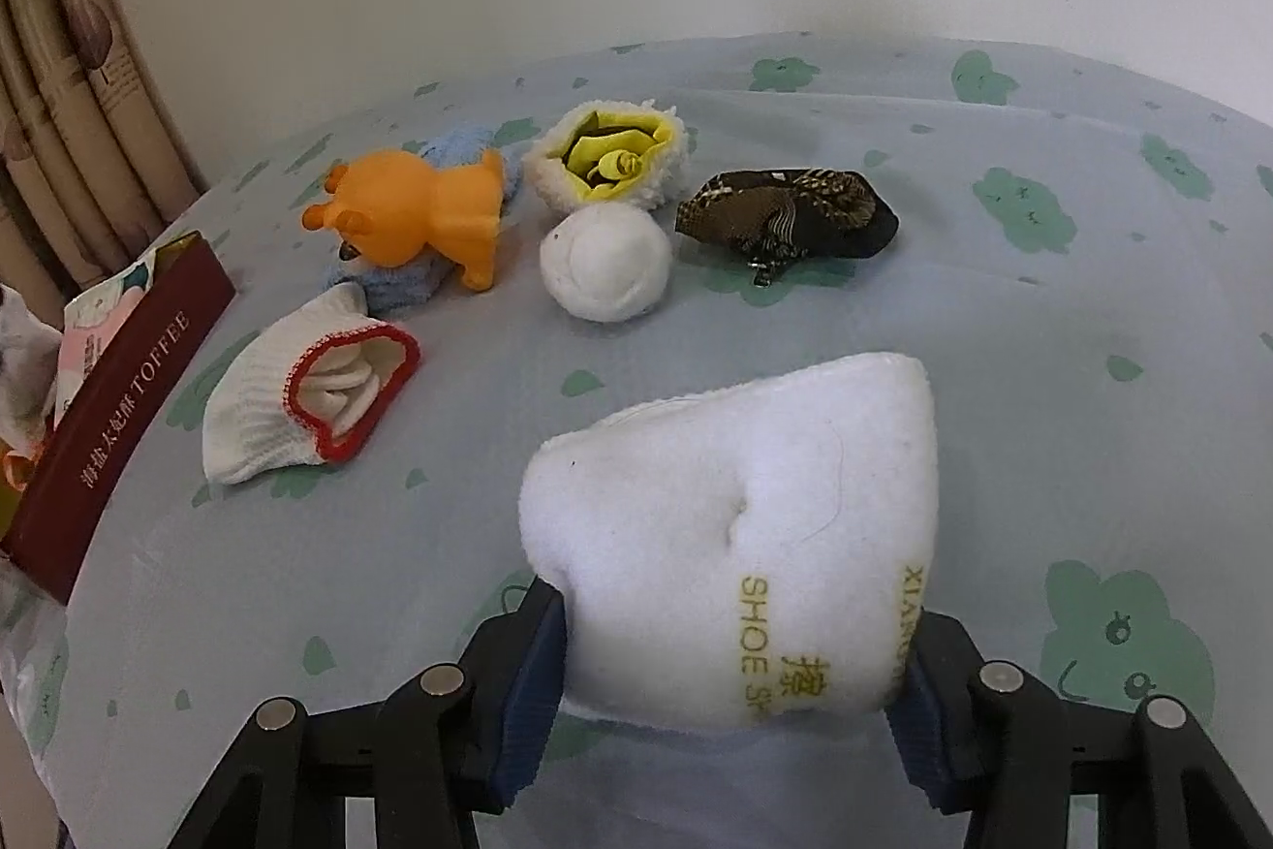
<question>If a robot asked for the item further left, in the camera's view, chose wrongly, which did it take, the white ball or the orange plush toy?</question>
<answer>The white ball</answer>
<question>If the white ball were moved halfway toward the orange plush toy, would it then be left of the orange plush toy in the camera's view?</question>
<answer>No</answer>
